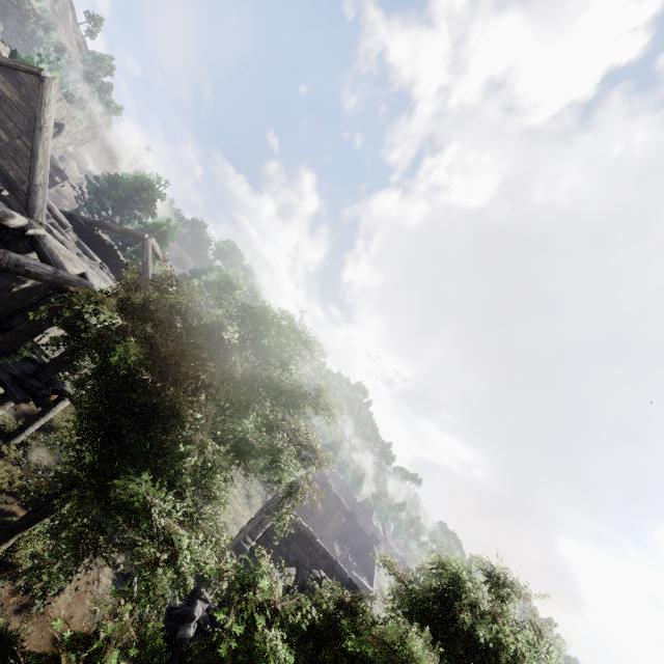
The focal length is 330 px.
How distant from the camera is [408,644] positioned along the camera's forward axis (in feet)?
10.1

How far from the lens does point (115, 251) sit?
2144 cm

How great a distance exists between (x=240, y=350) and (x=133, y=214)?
114ft

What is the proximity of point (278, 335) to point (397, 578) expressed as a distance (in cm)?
626

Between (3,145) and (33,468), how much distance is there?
1005 cm

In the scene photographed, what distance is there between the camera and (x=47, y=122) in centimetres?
1013

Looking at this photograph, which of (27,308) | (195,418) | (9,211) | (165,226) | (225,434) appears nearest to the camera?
(195,418)

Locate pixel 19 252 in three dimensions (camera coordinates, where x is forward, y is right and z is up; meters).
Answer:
(8.98, -8.46, 2.15)

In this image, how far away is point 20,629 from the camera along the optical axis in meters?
7.15

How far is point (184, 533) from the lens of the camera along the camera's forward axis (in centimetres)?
534

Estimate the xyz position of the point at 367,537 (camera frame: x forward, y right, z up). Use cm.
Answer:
(5262, 567, -3264)

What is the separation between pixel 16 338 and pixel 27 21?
75.0 metres

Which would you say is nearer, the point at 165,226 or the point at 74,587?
the point at 74,587

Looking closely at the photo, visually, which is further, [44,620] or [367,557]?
[367,557]

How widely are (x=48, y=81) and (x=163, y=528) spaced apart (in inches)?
539

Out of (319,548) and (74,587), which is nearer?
(74,587)

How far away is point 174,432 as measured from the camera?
20.7 feet

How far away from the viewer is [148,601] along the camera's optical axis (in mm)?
4742

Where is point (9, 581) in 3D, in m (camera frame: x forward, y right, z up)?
(7.99, -7.75, -6.00)

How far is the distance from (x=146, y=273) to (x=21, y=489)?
11.7 meters

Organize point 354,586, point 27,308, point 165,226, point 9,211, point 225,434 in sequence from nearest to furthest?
point 225,434 → point 9,211 → point 27,308 → point 354,586 → point 165,226

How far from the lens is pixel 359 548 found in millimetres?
52031

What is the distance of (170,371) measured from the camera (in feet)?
26.5
